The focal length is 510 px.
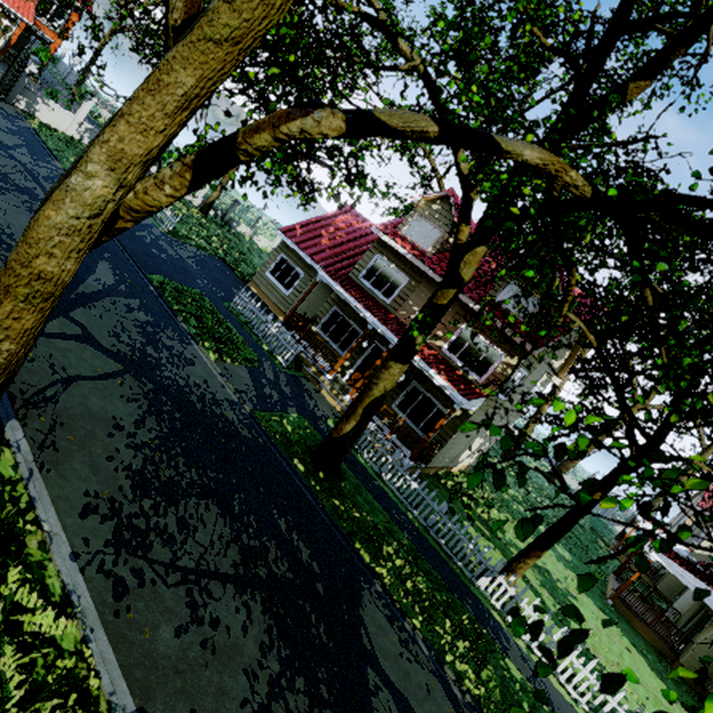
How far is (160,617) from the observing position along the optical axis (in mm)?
6867

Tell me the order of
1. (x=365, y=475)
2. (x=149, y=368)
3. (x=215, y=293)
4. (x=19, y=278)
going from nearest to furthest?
(x=19, y=278)
(x=149, y=368)
(x=365, y=475)
(x=215, y=293)

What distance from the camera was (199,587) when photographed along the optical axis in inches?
306

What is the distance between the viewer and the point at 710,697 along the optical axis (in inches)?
127

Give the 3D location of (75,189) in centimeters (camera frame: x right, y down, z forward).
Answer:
(-234, -140, 392)

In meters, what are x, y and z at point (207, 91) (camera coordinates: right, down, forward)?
(-1.24, -2.20, 3.92)

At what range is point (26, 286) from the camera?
419 cm

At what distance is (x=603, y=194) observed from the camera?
19.5 feet

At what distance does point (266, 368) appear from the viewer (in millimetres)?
17657

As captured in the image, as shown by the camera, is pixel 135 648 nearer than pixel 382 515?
Yes

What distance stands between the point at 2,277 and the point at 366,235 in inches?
918

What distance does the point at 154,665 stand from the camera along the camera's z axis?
631cm

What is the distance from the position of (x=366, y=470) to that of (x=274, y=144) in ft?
43.8

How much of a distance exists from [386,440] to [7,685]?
14.8 metres

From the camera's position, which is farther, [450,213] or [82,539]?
[450,213]

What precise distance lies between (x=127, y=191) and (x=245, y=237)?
3642cm

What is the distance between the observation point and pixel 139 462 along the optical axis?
8.93 meters

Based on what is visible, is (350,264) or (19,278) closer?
(19,278)

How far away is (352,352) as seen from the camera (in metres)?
22.2

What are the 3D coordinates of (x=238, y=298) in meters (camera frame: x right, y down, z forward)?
(-5.38, -2.74, 22.60)

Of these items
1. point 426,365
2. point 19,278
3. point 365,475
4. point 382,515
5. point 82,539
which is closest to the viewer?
point 19,278

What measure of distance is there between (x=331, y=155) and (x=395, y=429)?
480 inches

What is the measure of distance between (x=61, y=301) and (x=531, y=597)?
16419mm
